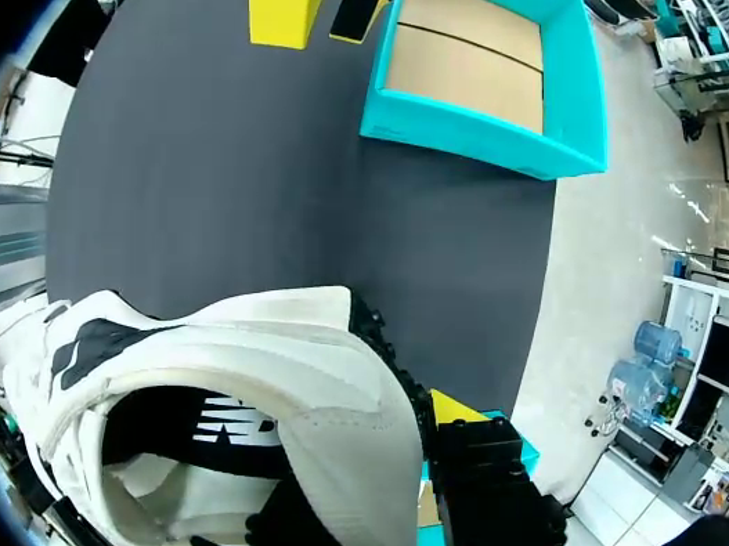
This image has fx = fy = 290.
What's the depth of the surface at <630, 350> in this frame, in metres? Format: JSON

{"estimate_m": 1.44}

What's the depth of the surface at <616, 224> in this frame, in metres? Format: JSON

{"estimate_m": 1.28}

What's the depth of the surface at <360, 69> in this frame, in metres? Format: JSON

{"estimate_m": 0.34}

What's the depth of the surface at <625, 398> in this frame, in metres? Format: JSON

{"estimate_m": 1.26}

